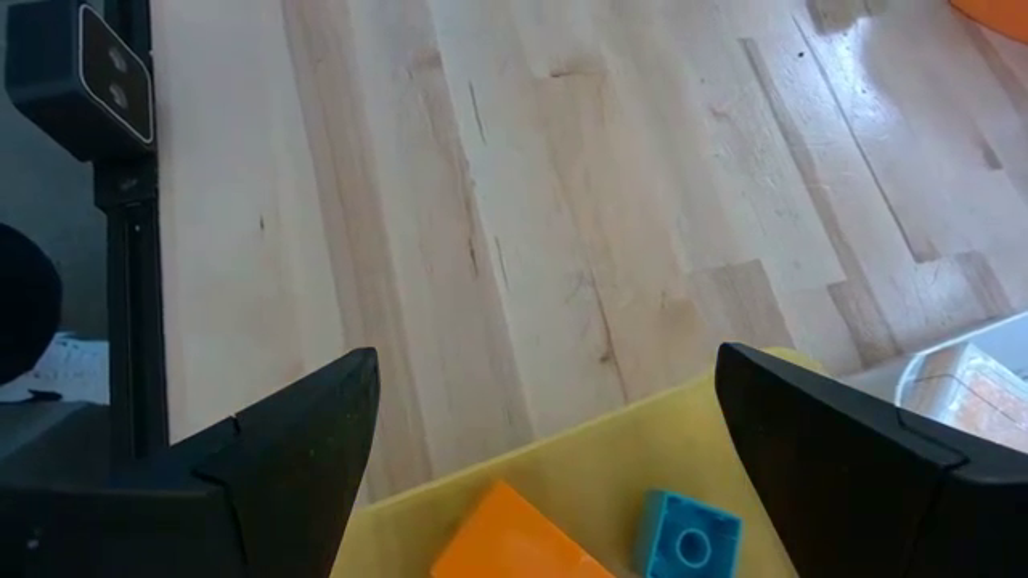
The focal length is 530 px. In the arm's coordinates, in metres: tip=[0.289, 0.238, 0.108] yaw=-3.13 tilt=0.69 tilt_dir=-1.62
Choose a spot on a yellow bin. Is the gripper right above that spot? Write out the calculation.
Yellow bin: pixel (530, 480)
Where the gripper would land: (521, 422)
Offset right in the image ≈ 0.004 m
Offset up in the image ≈ -0.024 m
Image right, in the arm's axes = (cos(yaw), sin(yaw)) = (cos(-3.13), sin(-3.13)) = (-1.000, -0.012)
Image up, in the arm's axes = (-sin(yaw), cos(yaw)) = (0.012, -1.000)
Move = offset right × image right + offset up × image up = 0.004 × (-1.000, -0.012) + (-0.024) × (0.012, -1.000) = (-0.004, 0.024) m
Goal = tip + move = (0.289, 0.238) + (-0.004, 0.024) = (0.285, 0.262) m
Length of the move = √((-0.004)² + 0.024²) = 0.024 m
Lined up (within 0.02 m)? 0.024 ≥ 0.02, so no
